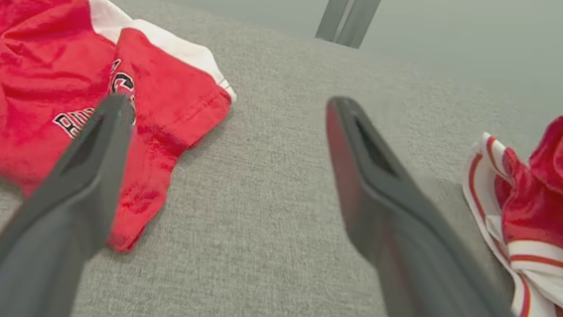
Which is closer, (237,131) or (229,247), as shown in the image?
(229,247)

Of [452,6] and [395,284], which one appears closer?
[395,284]

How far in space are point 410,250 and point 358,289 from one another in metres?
0.185

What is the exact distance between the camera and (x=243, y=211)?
26.4cm

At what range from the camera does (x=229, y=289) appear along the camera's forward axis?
22.9 cm

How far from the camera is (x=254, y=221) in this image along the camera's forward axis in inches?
10.29

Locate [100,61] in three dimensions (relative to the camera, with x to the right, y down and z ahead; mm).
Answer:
(-115, -62, 297)

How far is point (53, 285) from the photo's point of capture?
0.067 meters

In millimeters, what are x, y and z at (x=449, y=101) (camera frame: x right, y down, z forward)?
(149, -52, 450)

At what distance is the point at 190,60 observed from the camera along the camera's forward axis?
303mm

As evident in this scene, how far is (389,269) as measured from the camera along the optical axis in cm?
7.9

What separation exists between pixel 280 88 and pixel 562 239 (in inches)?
7.76

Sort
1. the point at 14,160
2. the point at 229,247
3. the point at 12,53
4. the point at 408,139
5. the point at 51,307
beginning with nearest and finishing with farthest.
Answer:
the point at 51,307, the point at 14,160, the point at 229,247, the point at 12,53, the point at 408,139

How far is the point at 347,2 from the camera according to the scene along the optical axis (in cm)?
78.7

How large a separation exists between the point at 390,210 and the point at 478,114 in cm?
40.1

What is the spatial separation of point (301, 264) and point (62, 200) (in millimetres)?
190

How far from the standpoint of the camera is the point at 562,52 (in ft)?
2.827

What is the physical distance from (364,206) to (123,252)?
165 millimetres

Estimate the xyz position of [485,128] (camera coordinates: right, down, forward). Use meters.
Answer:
(0.167, -0.027, 0.424)

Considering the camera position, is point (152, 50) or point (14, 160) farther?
point (152, 50)

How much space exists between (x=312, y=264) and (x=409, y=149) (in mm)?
141

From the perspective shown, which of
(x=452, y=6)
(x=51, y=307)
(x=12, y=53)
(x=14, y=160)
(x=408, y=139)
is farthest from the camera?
(x=452, y=6)

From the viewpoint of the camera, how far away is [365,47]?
828mm
